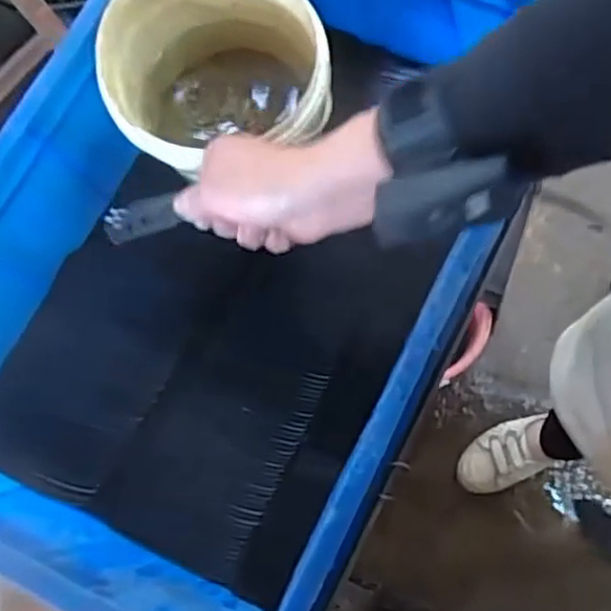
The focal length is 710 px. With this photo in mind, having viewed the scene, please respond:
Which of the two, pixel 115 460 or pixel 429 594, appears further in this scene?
pixel 429 594

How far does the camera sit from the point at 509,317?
123.5cm

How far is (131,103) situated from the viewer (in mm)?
583

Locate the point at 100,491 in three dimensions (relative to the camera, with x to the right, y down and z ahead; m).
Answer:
(-0.158, 0.148, 0.596)

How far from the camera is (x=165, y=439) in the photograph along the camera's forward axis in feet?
2.018

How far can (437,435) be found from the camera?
1193 millimetres

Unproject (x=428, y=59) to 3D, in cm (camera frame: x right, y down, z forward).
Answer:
(11.2, -22.1, 62.5)

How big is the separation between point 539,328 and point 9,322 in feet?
2.919

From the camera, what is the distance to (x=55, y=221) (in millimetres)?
616

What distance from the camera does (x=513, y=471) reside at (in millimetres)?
1100

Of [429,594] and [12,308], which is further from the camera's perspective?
[429,594]

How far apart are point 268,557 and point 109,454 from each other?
154 mm

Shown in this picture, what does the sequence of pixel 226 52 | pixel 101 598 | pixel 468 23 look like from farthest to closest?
1. pixel 226 52
2. pixel 468 23
3. pixel 101 598

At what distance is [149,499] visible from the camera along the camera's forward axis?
23.35 inches

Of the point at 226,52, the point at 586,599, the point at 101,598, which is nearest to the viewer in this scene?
the point at 101,598

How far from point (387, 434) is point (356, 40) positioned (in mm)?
405

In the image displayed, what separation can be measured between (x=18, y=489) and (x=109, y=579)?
0.492 feet

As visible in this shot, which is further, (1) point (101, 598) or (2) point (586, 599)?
(2) point (586, 599)

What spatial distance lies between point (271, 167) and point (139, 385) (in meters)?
0.286

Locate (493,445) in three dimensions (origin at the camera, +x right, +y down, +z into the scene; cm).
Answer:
(31.0, 23.1, 112.2)

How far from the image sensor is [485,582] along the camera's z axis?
3.607 feet

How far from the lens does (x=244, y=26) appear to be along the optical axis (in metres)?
0.602

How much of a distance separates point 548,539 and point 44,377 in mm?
857
